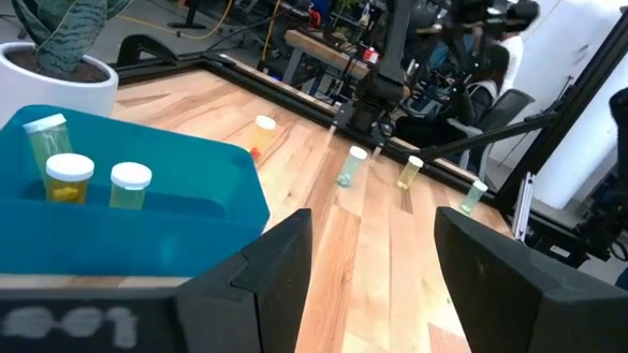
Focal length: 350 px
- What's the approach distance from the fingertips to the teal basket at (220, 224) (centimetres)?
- 13.4 centimetres
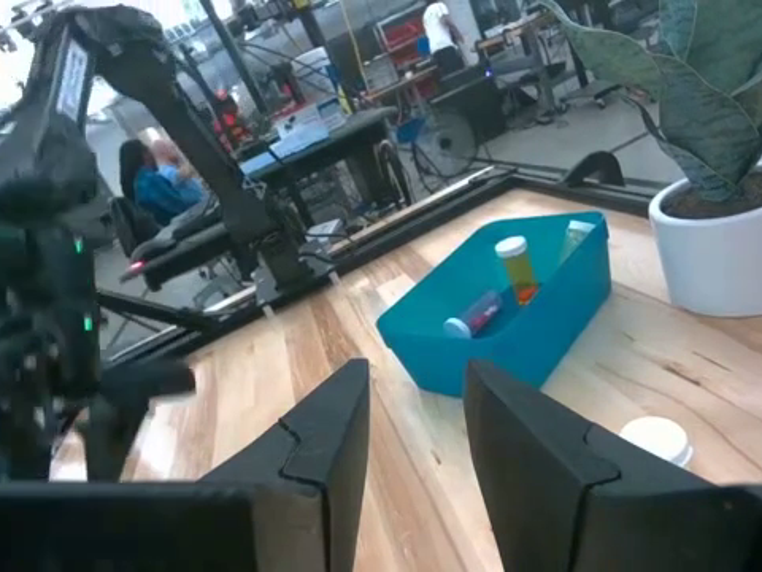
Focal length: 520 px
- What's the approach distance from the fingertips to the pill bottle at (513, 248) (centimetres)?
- 32.0 centimetres
